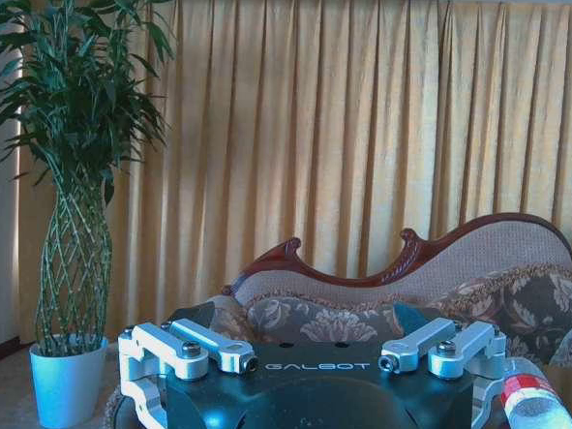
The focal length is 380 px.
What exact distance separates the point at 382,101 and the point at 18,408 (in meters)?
2.572

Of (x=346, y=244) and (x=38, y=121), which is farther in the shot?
(x=346, y=244)

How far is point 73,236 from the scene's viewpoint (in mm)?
1741

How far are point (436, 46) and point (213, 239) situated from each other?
182.7 cm

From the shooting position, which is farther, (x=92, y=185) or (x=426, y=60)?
(x=426, y=60)

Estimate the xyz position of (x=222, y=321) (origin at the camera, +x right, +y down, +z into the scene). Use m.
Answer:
(-0.251, 0.424, 1.493)

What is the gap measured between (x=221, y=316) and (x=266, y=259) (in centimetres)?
43.1

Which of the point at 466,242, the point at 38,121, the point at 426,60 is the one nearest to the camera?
the point at 38,121

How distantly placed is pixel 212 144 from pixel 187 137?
165 mm

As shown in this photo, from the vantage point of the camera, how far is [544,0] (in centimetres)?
228.2

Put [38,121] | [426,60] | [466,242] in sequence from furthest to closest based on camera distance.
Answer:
[426,60], [466,242], [38,121]

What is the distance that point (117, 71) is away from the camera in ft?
5.857

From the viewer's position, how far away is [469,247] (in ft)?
5.953

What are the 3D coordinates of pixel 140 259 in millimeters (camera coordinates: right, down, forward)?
(-928, 286, 2428)

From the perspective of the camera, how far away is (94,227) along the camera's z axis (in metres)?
1.790

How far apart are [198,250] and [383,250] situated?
1.175 metres

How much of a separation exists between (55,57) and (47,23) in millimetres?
177

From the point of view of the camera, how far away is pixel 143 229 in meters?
2.431

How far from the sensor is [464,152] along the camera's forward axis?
237.5 centimetres

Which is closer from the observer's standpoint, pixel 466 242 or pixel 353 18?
pixel 466 242

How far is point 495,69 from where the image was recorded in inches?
92.89

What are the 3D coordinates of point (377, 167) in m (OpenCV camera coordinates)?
(0.569, -0.293, 2.370)

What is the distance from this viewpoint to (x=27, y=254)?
2.438m
